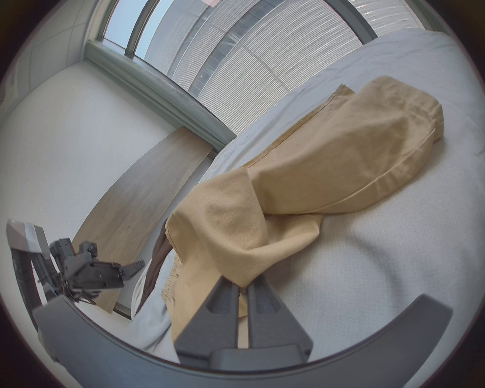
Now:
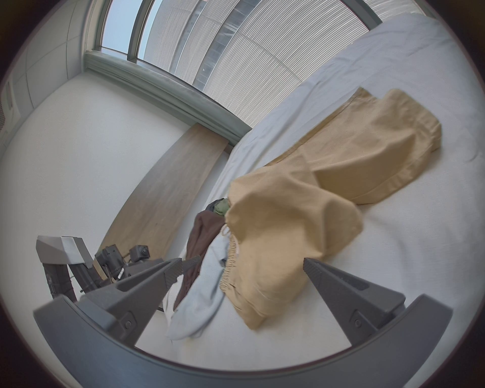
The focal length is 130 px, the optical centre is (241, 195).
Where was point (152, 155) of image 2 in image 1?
[132, 154]
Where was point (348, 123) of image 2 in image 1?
[326, 121]
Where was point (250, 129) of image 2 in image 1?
[235, 137]
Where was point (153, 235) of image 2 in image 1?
[124, 237]
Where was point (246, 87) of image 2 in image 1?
[235, 93]
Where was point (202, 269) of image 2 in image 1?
[158, 280]
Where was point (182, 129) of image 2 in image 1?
[166, 131]
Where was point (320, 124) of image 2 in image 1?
[295, 125]
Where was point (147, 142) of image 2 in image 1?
[130, 141]
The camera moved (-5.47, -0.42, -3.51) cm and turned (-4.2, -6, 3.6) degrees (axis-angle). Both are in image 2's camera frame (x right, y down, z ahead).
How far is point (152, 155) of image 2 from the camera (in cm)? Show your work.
Match in image 1: (132, 154)
Lens distortion: too large to triangulate
Depth ~ 88.6 cm
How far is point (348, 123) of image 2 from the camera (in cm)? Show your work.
Match in image 1: (326, 121)
Lens distortion: too large to triangulate
Depth ~ 17.5 cm
